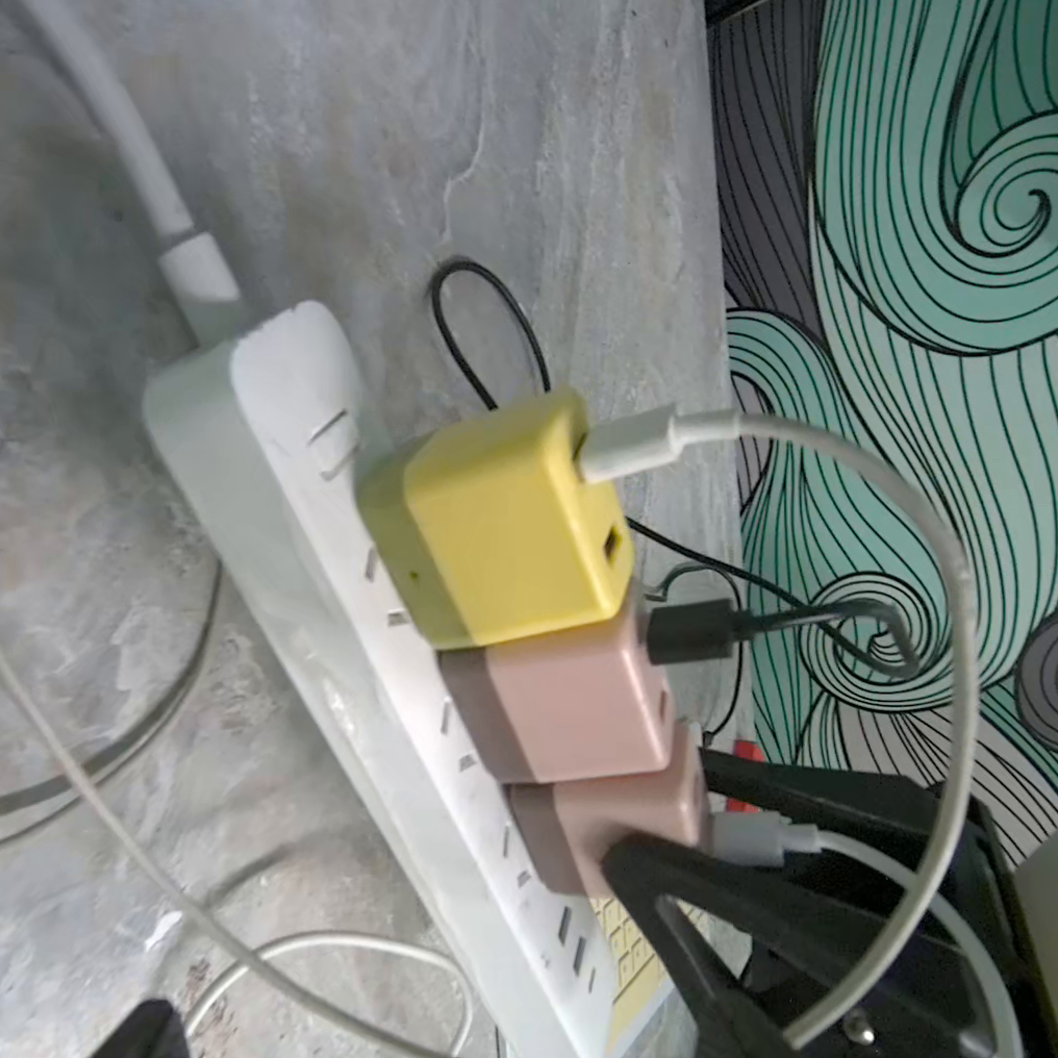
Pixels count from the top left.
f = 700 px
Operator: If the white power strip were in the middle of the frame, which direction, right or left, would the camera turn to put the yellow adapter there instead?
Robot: right
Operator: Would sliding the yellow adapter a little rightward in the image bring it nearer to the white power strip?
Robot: no
